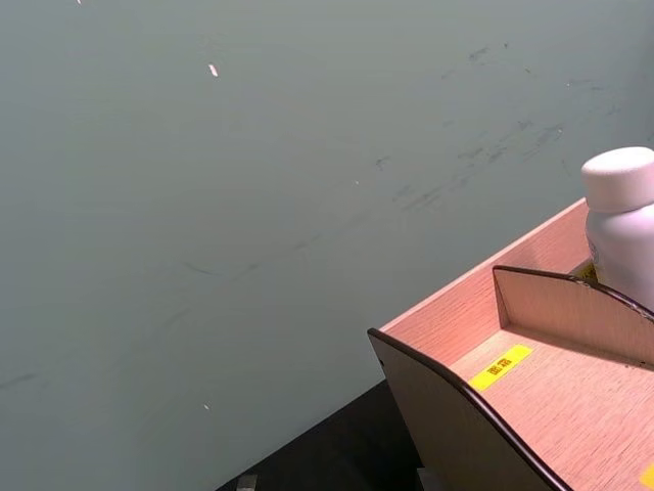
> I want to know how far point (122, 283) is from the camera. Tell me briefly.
Roughly 13.7 in from the viewpoint.
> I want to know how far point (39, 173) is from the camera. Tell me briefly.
Roughly 12.5 in from the viewpoint.
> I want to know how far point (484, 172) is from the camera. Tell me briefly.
Roughly 17.6 in from the viewpoint.
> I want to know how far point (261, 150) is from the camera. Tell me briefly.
Roughly 14.5 in from the viewpoint.
